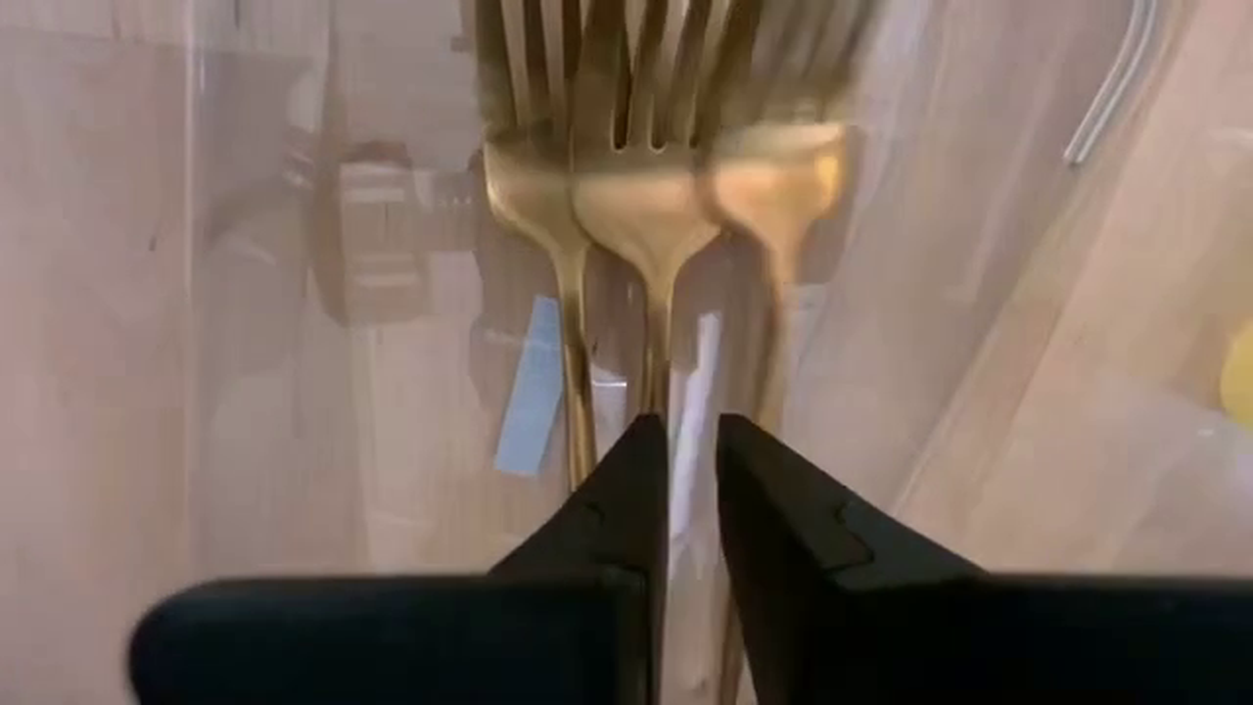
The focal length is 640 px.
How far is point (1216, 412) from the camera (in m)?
0.144
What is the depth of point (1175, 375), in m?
0.138
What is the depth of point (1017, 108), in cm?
11.1
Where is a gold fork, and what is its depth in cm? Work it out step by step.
Position in the image: (641, 214)
Edge pixels: (577, 209), (704, 204)
Span in pixels = sqrt((704 - 577)^2 + (209 - 204)^2) = 127 px
True span: about 2.0 cm
Depth = focal length * true span / span in pixels = 640 * 2.0 / 127 = 10.1 cm
